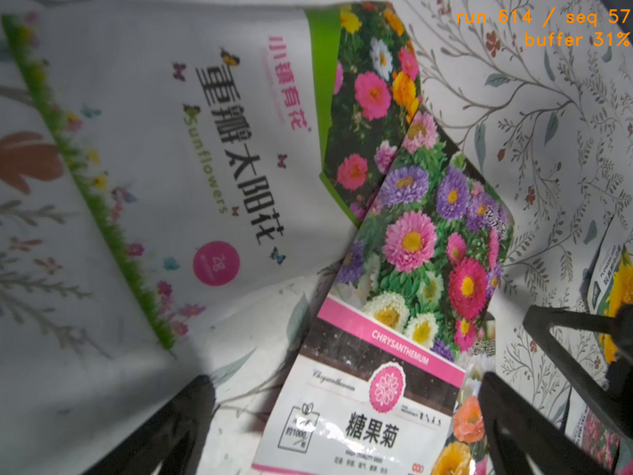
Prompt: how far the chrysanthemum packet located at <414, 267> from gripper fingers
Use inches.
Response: 2.9 inches

